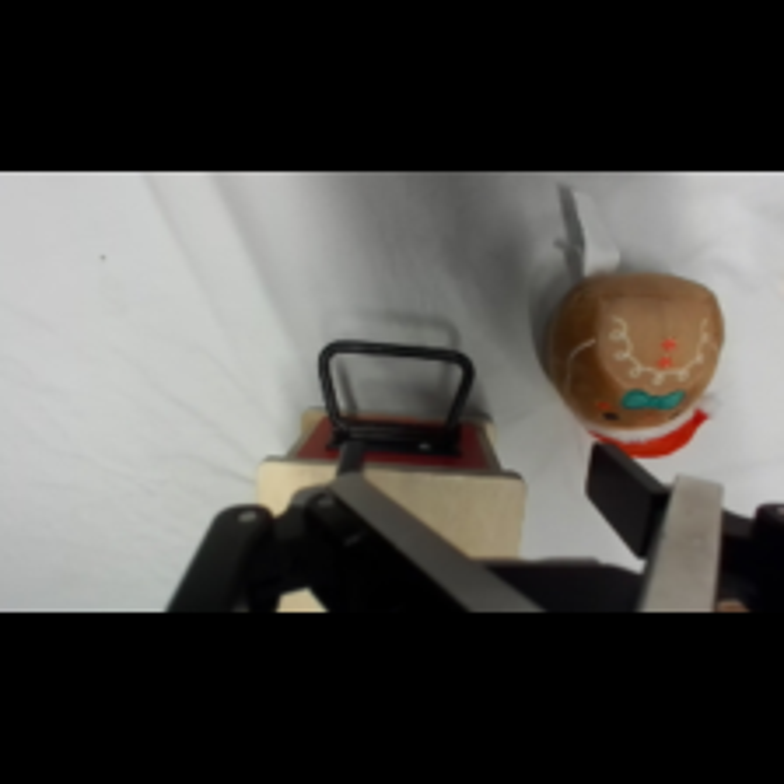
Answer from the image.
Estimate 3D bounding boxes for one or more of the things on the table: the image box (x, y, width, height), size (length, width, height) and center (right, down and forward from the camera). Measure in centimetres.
- brown plush toy: [546, 273, 178, 185]; [15.3, 9.8, 7.4]; [16.4, -0.8, 28.8] cm

